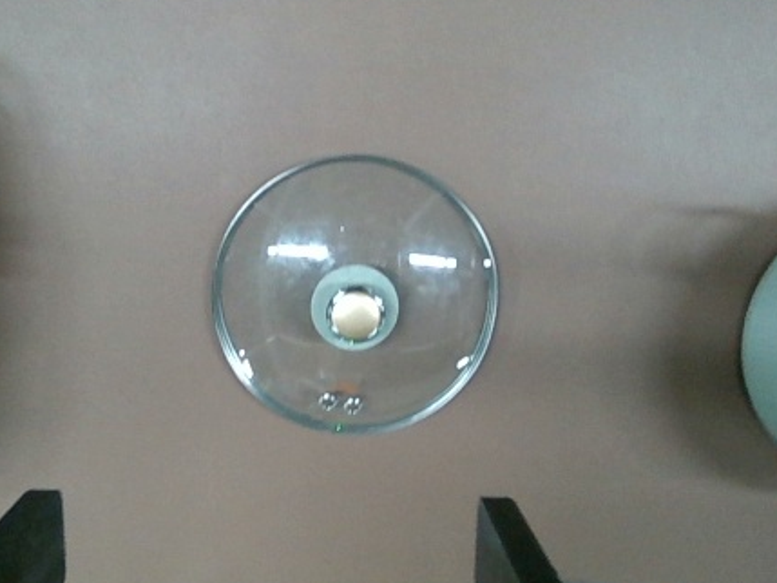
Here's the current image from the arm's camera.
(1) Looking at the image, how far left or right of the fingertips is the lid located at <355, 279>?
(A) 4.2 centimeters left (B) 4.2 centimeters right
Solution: B
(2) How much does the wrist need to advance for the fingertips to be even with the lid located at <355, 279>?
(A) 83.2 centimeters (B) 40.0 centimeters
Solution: B
